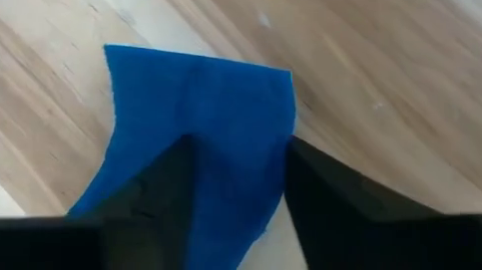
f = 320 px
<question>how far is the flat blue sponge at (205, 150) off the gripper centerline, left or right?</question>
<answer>0.5 inches to the left.</answer>
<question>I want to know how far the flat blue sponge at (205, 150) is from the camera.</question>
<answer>4.1 inches.</answer>
